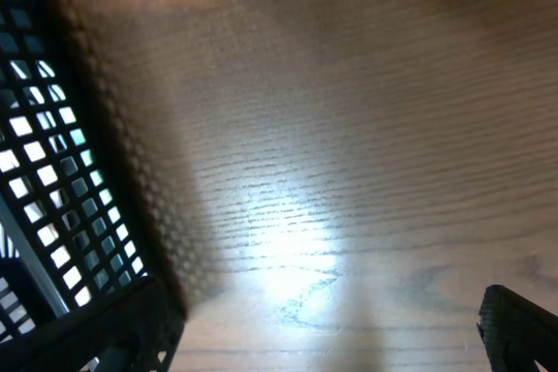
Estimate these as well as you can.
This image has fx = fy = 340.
the black basket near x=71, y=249 distance along gripper axis: 64mm
the black basket left/right of gripper: Left
